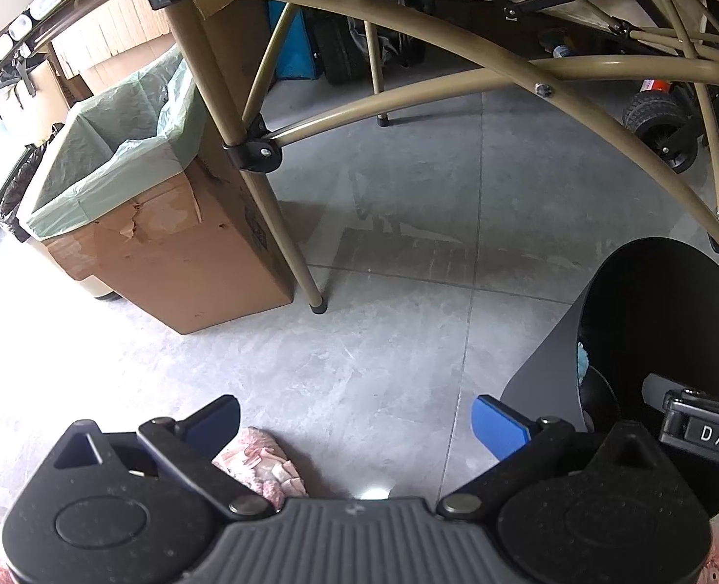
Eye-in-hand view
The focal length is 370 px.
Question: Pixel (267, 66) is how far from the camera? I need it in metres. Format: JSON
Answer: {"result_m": 0.269}

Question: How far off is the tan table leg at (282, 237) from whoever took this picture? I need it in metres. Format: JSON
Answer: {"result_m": 0.369}

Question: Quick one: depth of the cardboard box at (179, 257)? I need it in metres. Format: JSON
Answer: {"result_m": 0.380}

